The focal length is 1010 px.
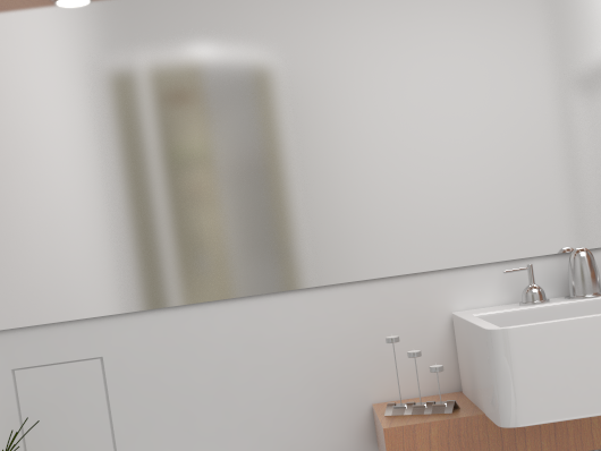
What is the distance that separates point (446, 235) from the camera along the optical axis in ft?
8.78

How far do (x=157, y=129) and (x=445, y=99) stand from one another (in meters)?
0.76

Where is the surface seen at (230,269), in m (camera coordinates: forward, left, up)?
(2.67, 0.18, -0.12)

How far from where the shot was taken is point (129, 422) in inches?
105

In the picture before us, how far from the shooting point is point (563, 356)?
2133mm

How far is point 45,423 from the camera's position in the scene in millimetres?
2676

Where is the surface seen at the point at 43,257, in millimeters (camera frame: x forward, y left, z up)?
(2673, 672, -86)

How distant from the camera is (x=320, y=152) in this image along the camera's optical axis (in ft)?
8.79

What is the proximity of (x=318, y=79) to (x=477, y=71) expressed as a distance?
43 cm

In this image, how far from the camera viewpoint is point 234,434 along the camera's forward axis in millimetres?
2674

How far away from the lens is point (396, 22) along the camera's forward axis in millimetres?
2685

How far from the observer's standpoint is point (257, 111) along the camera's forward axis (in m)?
2.68

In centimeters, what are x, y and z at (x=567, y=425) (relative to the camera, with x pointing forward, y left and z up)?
(232, -63, -47)

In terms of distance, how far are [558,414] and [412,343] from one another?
24.1 inches

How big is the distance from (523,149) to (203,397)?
1.08 m

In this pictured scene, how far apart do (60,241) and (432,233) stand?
981 mm

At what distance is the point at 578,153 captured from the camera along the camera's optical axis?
2.68 m

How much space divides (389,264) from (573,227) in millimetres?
505
